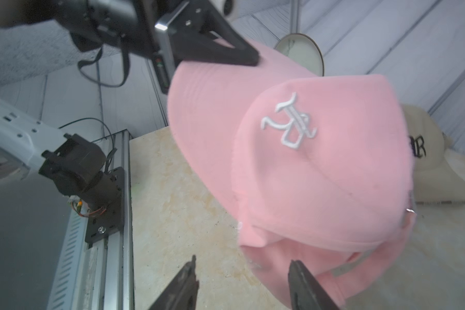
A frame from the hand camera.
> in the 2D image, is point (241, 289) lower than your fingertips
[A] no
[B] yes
[B]
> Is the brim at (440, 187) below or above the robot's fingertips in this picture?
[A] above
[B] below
[A]
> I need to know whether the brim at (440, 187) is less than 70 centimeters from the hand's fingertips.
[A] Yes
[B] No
[A]
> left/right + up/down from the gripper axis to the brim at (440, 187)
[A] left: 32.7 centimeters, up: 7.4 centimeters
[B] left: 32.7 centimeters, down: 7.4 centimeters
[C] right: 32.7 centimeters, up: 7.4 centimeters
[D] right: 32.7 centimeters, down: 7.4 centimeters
[D]
